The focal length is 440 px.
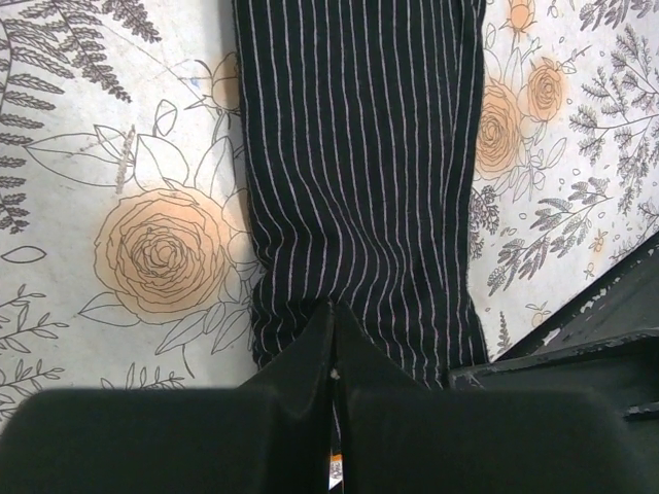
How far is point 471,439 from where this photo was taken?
3.1 centimetres

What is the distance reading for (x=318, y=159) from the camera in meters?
0.154

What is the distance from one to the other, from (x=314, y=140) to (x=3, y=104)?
3.40 inches

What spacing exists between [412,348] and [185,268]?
0.095 m

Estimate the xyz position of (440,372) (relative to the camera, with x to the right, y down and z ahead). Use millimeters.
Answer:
(47, 53, 186)

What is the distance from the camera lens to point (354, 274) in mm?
160

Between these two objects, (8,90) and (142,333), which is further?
(142,333)

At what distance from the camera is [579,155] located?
0.758 feet

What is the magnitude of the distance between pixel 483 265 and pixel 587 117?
105 mm

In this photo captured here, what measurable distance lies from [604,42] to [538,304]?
0.144m

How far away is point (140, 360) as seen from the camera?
13.5 cm

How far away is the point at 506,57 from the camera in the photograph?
0.195m

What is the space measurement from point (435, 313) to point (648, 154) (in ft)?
0.638

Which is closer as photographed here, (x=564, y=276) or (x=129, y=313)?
(x=129, y=313)

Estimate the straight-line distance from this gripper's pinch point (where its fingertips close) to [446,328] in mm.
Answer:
62

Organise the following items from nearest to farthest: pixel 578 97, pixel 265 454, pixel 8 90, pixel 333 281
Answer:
1. pixel 265 454
2. pixel 8 90
3. pixel 333 281
4. pixel 578 97

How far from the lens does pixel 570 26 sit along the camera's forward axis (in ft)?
0.705

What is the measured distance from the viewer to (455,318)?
7.42 inches

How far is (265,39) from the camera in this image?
14.0 cm

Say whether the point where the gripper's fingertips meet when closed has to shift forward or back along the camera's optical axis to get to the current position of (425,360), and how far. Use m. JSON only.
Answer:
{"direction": "forward", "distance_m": 0.034}

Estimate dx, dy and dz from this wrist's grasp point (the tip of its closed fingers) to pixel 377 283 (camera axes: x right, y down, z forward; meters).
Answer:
(0.016, -0.007, 0.017)

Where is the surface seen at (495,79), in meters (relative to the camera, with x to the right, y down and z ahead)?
(0.074, -0.074, 0.194)

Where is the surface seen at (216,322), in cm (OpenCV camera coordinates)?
(-3.7, 2.5, 14.5)

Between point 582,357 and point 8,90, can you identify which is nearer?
point 8,90

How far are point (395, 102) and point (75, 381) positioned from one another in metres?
0.140

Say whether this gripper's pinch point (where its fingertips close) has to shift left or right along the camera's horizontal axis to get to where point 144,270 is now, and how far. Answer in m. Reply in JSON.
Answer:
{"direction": "left", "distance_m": 0.057}

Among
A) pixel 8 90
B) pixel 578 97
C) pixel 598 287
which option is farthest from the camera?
pixel 598 287
